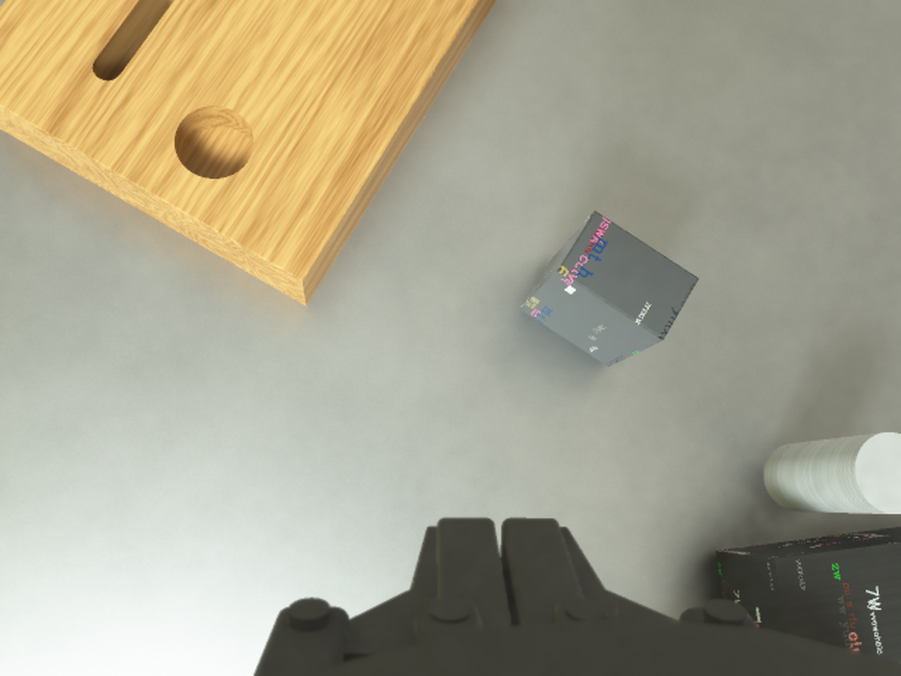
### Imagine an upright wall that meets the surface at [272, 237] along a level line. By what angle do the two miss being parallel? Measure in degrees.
90

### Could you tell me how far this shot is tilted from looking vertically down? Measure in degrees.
13

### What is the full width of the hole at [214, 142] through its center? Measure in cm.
3

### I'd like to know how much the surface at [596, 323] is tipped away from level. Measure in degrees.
90

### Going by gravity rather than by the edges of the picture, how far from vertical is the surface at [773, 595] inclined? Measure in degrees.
1

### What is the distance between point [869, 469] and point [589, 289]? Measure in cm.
11

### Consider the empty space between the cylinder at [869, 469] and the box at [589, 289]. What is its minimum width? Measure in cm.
8

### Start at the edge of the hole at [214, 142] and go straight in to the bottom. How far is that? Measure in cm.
2

